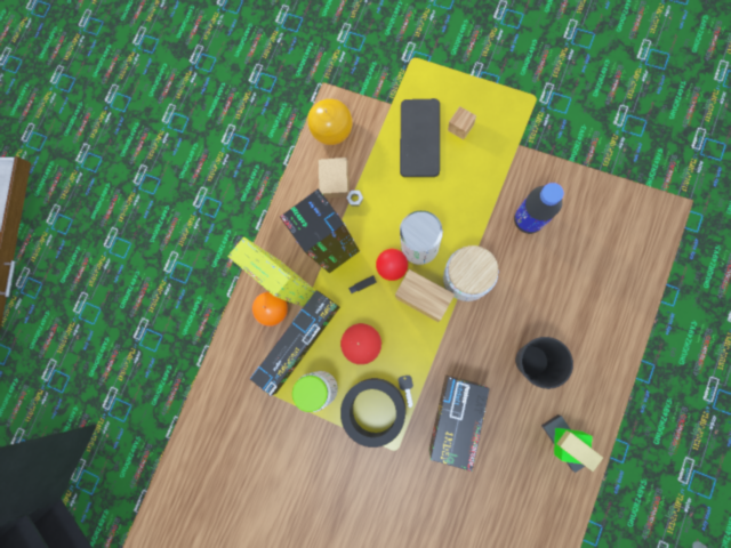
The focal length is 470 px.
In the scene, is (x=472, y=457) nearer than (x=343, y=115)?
Yes

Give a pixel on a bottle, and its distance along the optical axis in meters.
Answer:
[539, 208], 0.718 meters

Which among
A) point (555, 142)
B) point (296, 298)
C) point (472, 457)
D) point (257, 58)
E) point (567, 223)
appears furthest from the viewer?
point (257, 58)

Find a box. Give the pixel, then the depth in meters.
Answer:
(334, 177), 0.854 meters

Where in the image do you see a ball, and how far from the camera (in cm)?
(392, 264), 78.9 cm

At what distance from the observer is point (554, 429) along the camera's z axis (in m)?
0.758

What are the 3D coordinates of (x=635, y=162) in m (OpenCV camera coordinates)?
(0.912, -0.376, 1.585)

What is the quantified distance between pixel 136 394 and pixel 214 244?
23.11 inches

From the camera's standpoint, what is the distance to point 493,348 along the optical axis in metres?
0.806

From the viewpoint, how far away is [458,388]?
2.367 feet

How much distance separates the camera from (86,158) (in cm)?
180.5

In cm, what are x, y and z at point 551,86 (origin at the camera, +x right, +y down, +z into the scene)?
(65.5, -66.3, 165.7)

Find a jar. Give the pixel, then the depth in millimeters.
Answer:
(471,273), 734 millimeters

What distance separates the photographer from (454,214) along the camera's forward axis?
0.848 metres

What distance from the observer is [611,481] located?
1443 millimetres

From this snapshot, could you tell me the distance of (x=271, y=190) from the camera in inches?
67.17

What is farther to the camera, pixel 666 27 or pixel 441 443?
pixel 666 27

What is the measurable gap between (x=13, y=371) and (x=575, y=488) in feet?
6.139

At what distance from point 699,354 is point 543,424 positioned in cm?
102.6

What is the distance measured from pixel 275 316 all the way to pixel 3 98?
1.859 meters

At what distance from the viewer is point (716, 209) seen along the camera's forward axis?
1.534 m
